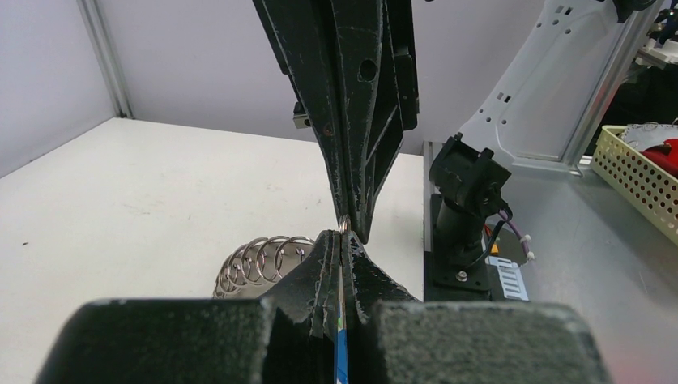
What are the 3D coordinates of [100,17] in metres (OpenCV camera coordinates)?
(-0.502, -0.368, 0.744)

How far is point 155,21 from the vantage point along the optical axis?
2.399ft

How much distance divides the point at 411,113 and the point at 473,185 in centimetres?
23.8

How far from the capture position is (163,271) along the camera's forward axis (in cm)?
43.8

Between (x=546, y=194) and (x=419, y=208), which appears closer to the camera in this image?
(x=419, y=208)

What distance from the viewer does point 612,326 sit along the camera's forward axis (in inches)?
15.77

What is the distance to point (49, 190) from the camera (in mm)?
566

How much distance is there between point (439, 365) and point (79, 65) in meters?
0.917

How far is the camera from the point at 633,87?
5.281 feet

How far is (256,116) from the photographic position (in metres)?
0.810

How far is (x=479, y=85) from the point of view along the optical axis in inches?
27.14

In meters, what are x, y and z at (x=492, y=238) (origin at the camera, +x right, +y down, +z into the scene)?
(0.213, 0.064, 0.481)

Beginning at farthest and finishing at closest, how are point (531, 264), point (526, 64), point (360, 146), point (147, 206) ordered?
point (147, 206) → point (531, 264) → point (526, 64) → point (360, 146)

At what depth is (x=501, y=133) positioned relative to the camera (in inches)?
15.89

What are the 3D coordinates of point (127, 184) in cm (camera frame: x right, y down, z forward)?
(-35.4, -1.3, 59.0)

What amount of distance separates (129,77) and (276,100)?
13.91 inches

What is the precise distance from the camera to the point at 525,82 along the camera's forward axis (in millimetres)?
389

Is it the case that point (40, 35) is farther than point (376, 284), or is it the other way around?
point (40, 35)

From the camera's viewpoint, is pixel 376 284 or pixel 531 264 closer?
pixel 376 284

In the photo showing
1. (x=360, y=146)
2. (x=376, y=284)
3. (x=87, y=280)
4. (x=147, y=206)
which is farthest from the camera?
(x=147, y=206)

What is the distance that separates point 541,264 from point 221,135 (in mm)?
633

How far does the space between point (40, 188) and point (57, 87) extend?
0.746 feet

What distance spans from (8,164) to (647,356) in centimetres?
95.2
